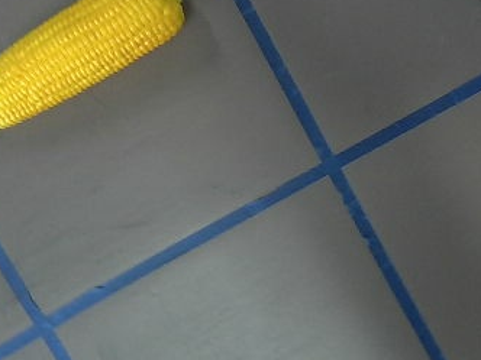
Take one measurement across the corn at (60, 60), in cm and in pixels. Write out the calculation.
Actual size: about 4.8 cm
Edges: (40, 26), (79, 92)
Apparent size = sqrt((79 - 40)^2 + (92 - 26)^2) = 77 px
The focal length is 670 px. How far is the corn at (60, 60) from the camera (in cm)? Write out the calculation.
Distance = focal length * actual size / apparent size = 670 * 4.8 / 77 = 41.8 cm
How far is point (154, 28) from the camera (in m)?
0.436
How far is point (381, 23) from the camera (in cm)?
46.7
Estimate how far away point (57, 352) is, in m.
0.489
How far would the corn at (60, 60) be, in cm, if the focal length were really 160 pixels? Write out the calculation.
Distance = focal length * actual size / apparent size = 160 * 4.8 / 77 = 10.0 cm
